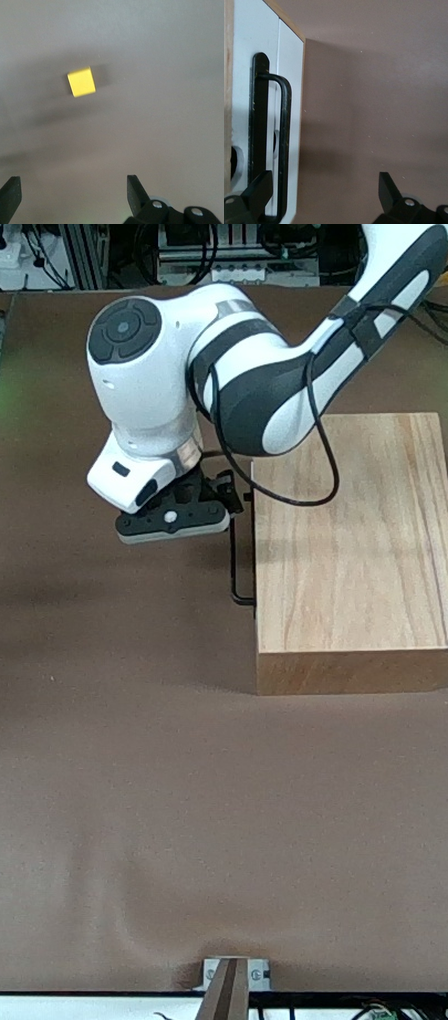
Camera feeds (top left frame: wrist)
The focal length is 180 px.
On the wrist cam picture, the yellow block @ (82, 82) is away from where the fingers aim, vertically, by 0.097m up.
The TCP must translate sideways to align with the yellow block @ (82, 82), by 0.004m to the right.
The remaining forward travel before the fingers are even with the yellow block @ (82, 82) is 0.238m.
